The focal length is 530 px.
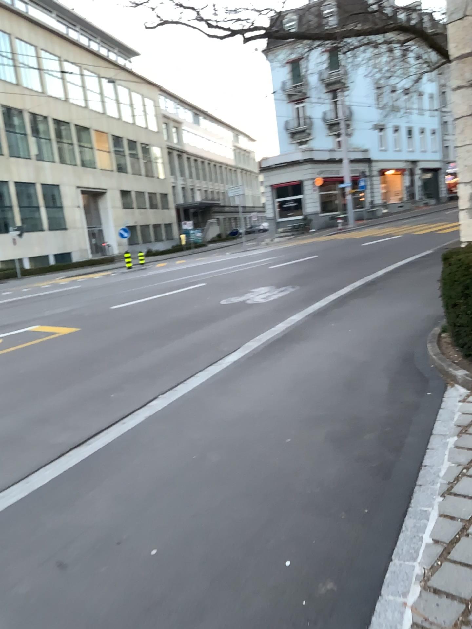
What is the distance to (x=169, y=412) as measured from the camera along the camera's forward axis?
4586mm

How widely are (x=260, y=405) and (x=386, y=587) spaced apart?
231cm

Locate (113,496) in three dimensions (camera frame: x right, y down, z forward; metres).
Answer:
(-0.74, 1.15, 3.21)

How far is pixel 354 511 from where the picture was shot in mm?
2586

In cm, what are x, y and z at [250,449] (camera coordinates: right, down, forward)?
(11, 95, 350)

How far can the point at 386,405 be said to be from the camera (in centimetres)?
385

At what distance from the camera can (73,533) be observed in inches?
112

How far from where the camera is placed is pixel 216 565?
236cm

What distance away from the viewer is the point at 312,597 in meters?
2.06

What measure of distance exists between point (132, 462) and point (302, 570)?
1.76 m

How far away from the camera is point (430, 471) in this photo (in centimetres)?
283

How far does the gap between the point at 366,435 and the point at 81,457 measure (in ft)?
6.95

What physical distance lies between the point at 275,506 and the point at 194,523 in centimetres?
43

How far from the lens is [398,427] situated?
3.43 m

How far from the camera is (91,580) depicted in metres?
2.40

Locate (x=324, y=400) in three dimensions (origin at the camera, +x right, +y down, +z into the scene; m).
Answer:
(0.71, 0.74, 4.17)
